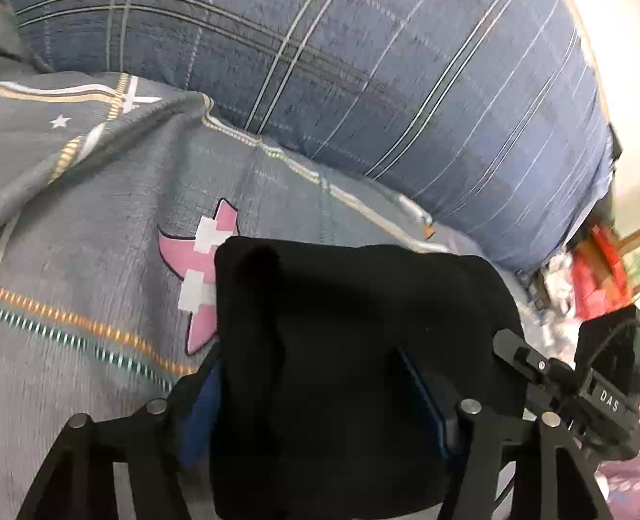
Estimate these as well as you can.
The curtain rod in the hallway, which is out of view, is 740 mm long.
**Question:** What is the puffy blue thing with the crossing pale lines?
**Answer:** Pillow

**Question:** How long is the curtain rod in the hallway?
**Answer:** 740 mm

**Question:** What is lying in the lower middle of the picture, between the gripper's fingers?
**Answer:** It is a piece of black fabric.

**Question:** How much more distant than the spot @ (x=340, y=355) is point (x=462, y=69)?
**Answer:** 9.6 centimeters

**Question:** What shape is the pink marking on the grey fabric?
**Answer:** Star

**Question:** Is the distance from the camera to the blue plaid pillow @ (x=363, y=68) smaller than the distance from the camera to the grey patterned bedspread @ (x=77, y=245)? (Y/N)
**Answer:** N

